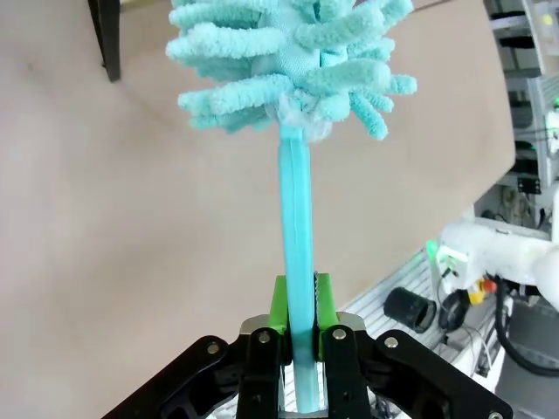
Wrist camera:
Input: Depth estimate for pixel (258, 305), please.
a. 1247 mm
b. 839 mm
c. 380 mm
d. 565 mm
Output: c
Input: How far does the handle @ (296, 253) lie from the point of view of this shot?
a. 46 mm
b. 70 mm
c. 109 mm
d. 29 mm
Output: c
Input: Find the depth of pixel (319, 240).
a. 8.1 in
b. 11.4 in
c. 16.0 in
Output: c
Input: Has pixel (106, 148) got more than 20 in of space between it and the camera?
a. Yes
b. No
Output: b
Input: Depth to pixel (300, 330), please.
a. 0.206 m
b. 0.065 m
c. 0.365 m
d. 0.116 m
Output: d
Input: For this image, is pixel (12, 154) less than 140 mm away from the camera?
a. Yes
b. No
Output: b
